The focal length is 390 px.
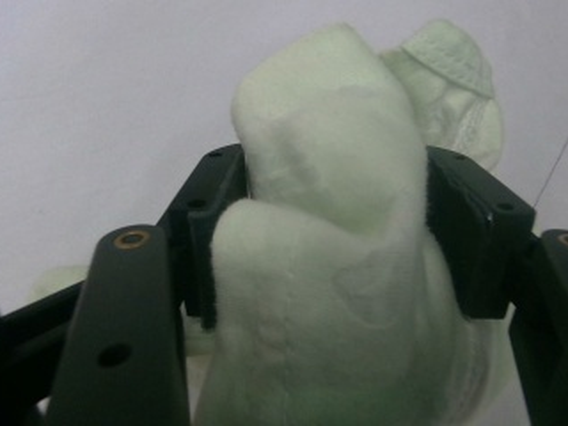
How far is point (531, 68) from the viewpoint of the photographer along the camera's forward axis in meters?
0.133

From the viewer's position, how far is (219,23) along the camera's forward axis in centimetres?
14.2

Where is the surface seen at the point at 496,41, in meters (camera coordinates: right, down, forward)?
(0.078, -0.063, 0.135)

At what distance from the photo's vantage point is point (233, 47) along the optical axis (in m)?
0.140

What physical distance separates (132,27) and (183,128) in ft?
0.149

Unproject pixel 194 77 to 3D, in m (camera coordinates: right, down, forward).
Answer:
(-0.032, -0.048, 0.138)

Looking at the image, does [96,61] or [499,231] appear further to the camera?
[96,61]

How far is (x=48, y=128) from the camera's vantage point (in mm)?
136

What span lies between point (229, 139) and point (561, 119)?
116 mm

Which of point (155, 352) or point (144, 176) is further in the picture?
point (144, 176)

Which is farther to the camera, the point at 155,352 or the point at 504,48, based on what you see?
the point at 504,48

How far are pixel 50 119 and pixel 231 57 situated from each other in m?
0.066

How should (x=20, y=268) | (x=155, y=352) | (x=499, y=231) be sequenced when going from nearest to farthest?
(x=155, y=352)
(x=499, y=231)
(x=20, y=268)

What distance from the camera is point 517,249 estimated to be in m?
0.078

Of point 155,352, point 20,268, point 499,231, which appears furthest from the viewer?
point 20,268

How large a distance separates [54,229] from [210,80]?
2.84 inches

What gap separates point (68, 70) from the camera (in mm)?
141

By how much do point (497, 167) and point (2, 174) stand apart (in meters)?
0.165

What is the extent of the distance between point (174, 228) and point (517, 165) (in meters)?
0.112

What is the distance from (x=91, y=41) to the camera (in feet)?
0.469

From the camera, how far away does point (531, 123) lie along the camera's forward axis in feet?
0.422

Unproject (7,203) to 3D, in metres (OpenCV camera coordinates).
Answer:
(-0.091, -0.003, 0.131)

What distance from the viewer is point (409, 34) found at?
0.449 ft
